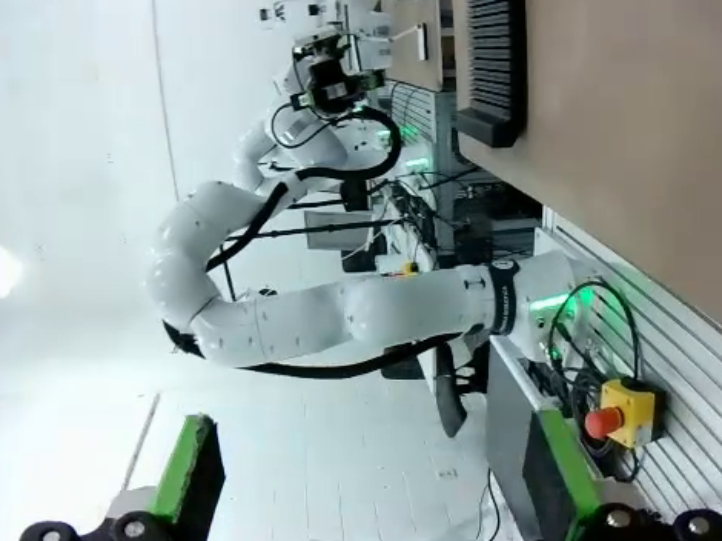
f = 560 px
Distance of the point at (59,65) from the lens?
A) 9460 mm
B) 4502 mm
B
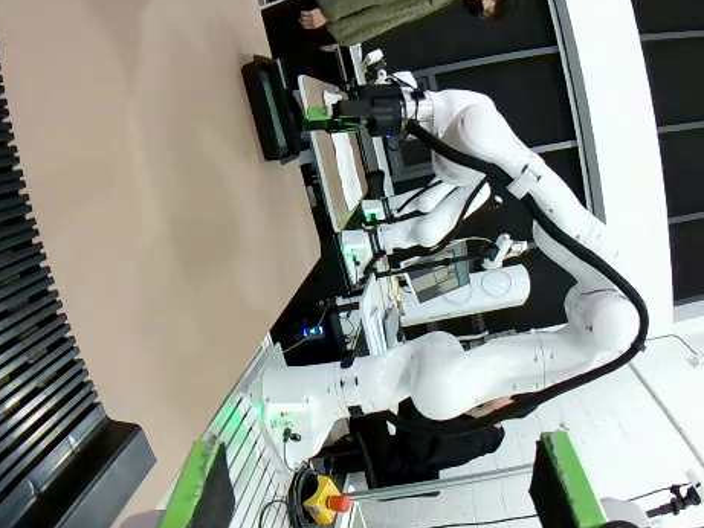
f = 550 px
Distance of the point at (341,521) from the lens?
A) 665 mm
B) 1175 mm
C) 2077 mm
B
